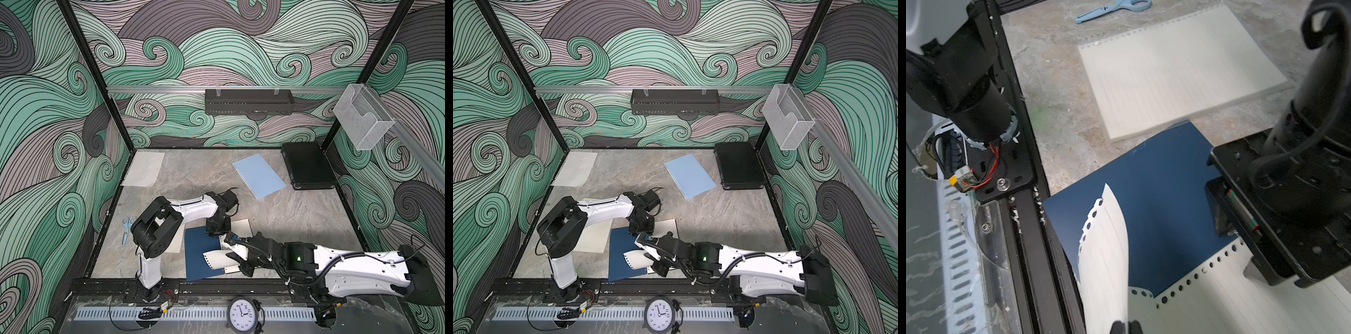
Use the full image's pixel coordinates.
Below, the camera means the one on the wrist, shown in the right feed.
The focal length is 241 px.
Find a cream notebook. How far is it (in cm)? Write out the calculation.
Pixel: (1177, 67)
Edge pixels: (1094, 95), (1256, 43)
Apparent size = √((1256 − 1094)² + (95 − 43)²) = 170 px
True size ≈ 27.0 cm
Depth = focal length × true size / apparent size = 241 × 27.0 / 170 = 38.3 cm
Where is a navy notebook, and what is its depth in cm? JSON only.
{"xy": [1162, 178], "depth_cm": 28.7}
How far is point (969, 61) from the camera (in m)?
0.217
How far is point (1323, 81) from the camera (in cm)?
10.9
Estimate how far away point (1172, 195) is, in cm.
27.9
